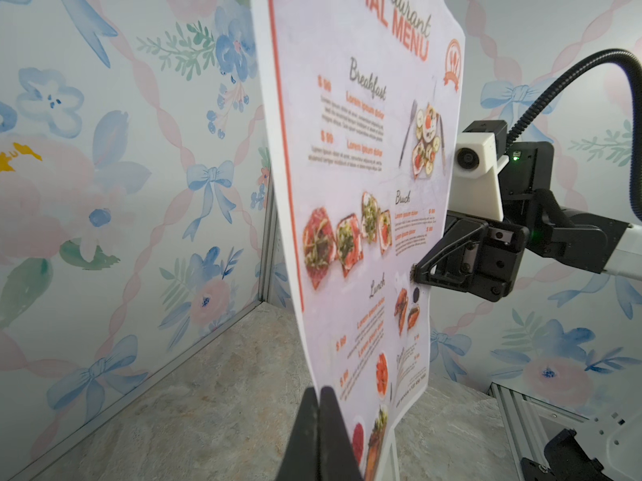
Operator: Is the menu left or right of the robot hand? Reply in plain English.
Robot: That's right.
Operator: How much distance separates the camera from the menu? Reply in plain English.
Robot: It's roughly 0.112 metres from the lens.
